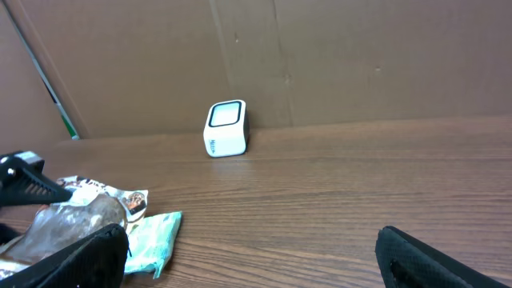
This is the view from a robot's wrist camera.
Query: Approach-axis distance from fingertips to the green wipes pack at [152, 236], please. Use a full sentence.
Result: The approach-axis offset between the TCP and the green wipes pack at [152, 236] is 17.6 cm.
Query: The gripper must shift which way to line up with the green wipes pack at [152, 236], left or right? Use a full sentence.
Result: With respect to the fingers, the green wipes pack at [152, 236] is located on the left.
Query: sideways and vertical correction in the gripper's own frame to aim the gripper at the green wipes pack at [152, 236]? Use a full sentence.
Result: Move the gripper 13.0 cm to the left and 17.3 cm down.
